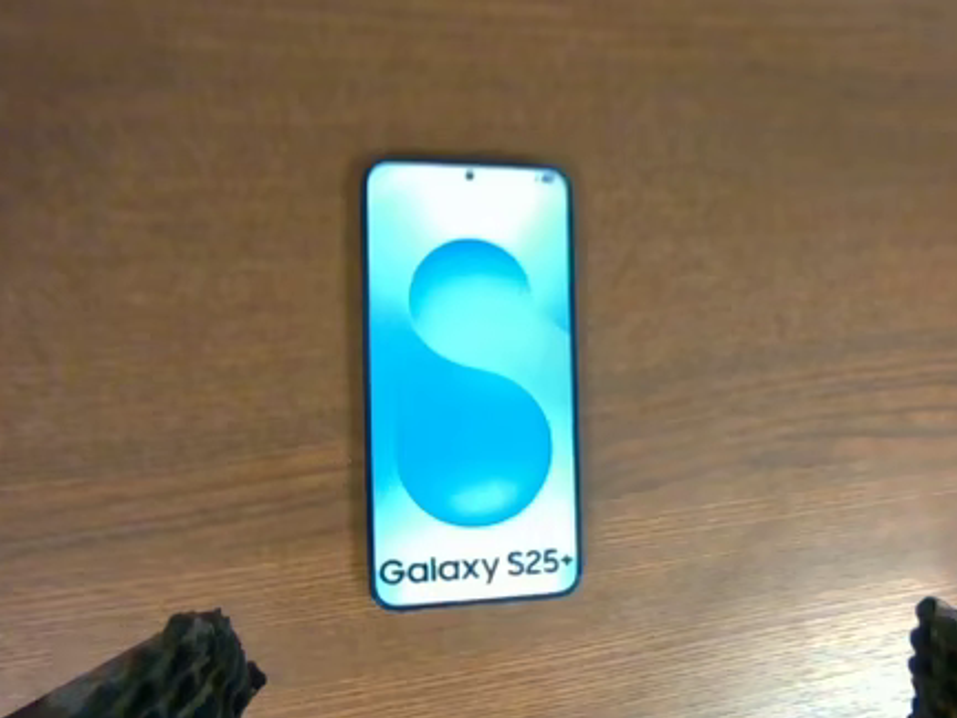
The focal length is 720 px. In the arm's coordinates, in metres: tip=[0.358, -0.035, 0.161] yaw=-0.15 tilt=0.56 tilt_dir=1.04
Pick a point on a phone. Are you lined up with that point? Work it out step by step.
Phone: pixel (467, 235)
Going straight down, the gripper lands at: (475, 519)
Error right in the image ≈ -0.006 m
Error up in the image ≈ 0.101 m
Image right, in the arm's axes = (cos(yaw), sin(yaw)) = (cos(-0.15), sin(-0.15)) = (0.989, -0.149)
Image up, in the arm's axes = (-sin(yaw), cos(yaw)) = (0.149, 0.989)
Move = error right * image right + error up * image up = -0.006 * (0.989, -0.149) + 0.101 * (0.149, 0.989) = (0.009, 0.101) m
Target = tip + move = (0.358, -0.035) + (0.009, 0.101) = (0.367, 0.066) m
Distance to move = sqrt(0.009^2 + 0.101^2) = 0.101 m
Lined up (within 0.02 m)? 0.101 >= 0.02, so no
